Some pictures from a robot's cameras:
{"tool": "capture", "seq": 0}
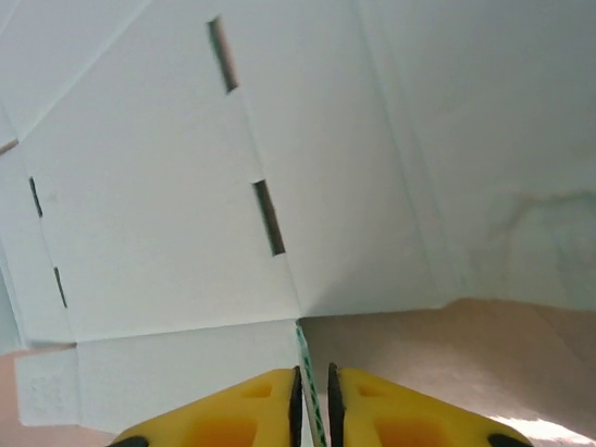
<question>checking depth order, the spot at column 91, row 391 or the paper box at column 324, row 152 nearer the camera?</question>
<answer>Closer: the paper box at column 324, row 152</answer>
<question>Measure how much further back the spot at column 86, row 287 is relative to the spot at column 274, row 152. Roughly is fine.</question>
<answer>Something like 3 inches.</answer>
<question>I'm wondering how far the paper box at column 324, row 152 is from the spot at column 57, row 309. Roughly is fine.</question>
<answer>7 inches</answer>
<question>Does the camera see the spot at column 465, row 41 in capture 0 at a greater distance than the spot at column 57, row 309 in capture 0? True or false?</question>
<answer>false</answer>
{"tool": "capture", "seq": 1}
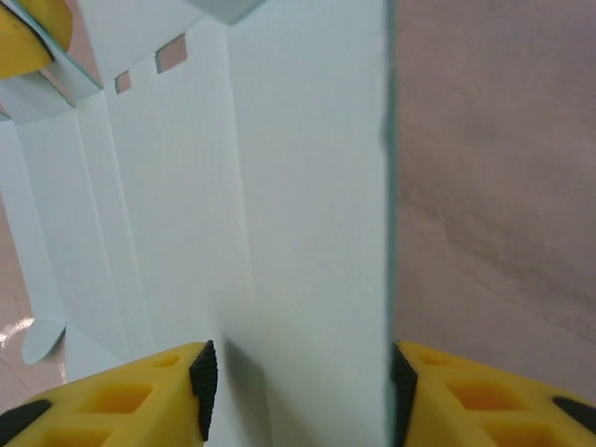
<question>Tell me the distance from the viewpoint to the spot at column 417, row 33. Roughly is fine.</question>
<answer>The camera is 9 inches from the spot at column 417, row 33.</answer>
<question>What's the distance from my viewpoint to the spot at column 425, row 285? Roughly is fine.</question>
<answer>Close to 7 inches.</answer>
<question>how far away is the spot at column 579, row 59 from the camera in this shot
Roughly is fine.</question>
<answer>Approximately 8 inches.</answer>
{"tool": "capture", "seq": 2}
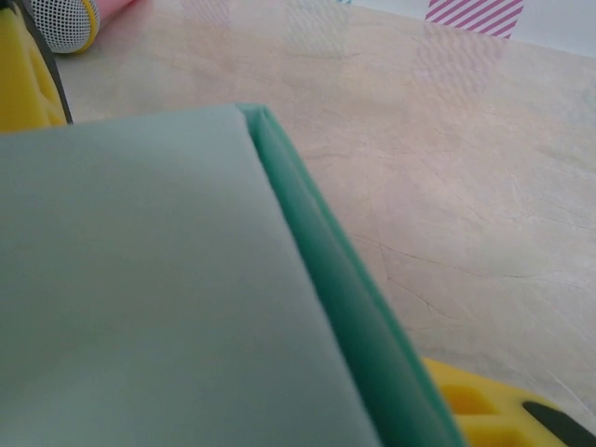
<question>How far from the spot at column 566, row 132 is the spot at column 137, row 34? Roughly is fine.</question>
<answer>~13 inches</answer>
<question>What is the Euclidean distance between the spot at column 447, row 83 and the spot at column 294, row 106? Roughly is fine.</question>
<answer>Around 5 inches.</answer>
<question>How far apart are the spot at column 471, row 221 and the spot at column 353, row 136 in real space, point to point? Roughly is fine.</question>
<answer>About 3 inches, straight-line.</answer>
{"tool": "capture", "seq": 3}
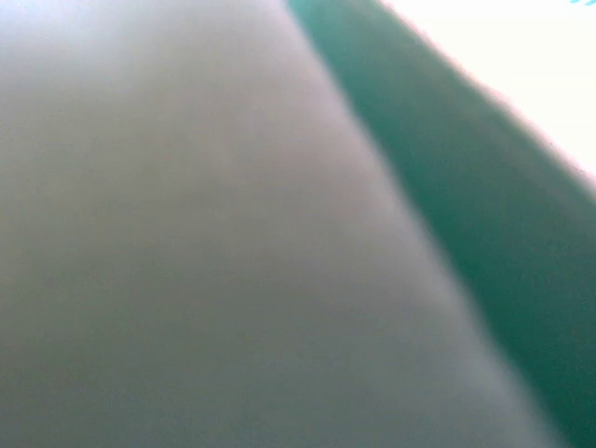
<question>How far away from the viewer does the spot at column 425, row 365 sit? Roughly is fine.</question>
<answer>About 3 inches from the camera.</answer>
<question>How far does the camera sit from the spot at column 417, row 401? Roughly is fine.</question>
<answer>About 3 inches.</answer>
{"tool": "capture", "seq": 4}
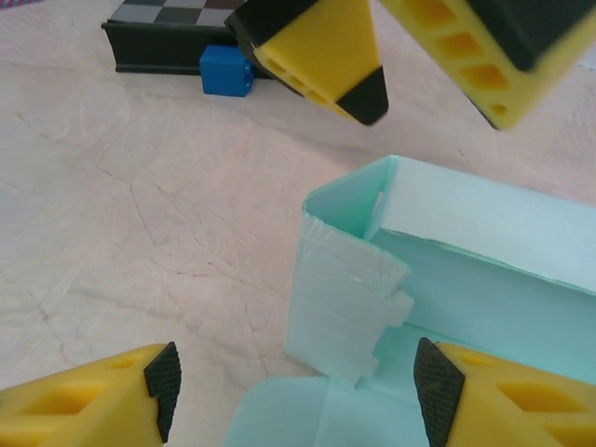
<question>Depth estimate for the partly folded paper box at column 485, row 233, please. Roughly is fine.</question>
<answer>It's roughly 4 inches from the lens.</answer>
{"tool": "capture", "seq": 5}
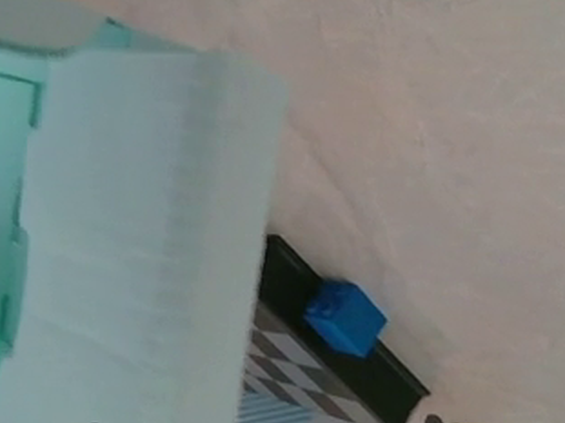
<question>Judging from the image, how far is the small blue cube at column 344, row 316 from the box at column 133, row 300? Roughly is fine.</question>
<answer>Looks like 13 inches.</answer>
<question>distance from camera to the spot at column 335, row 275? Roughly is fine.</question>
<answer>Roughly 19 inches.</answer>
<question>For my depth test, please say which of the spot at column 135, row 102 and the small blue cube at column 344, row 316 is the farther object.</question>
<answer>The small blue cube at column 344, row 316.</answer>
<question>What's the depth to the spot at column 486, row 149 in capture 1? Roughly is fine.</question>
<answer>The camera is 8 inches from the spot at column 486, row 149 in capture 1.</answer>
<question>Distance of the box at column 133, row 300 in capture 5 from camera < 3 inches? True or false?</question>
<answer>false</answer>
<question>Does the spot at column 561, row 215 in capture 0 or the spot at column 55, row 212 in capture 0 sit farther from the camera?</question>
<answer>My answer is the spot at column 55, row 212 in capture 0.</answer>
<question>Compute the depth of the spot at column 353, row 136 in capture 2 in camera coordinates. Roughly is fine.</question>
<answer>It's about 9 inches away.</answer>
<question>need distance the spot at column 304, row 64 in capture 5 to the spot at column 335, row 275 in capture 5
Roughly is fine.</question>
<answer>Around 8 inches, point to point.</answer>
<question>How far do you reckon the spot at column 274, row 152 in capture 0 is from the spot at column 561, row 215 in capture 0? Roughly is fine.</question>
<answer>Straight line: 3 inches.</answer>
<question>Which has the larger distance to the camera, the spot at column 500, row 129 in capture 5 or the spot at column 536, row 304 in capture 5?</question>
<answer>The farther one is the spot at column 536, row 304 in capture 5.</answer>
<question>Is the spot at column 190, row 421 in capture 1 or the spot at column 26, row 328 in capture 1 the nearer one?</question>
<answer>The spot at column 190, row 421 in capture 1 is nearer.</answer>
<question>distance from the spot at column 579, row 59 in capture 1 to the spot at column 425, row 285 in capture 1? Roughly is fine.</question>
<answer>They're about 6 inches apart.</answer>
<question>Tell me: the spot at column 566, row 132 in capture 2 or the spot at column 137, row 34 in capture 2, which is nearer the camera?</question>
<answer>That's the spot at column 566, row 132 in capture 2.</answer>
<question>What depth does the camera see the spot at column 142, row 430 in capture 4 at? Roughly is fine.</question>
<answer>The spot at column 142, row 430 in capture 4 sits about 3 inches away.</answer>
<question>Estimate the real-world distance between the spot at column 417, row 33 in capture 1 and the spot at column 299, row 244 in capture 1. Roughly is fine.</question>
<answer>That's roughly 9 inches.</answer>
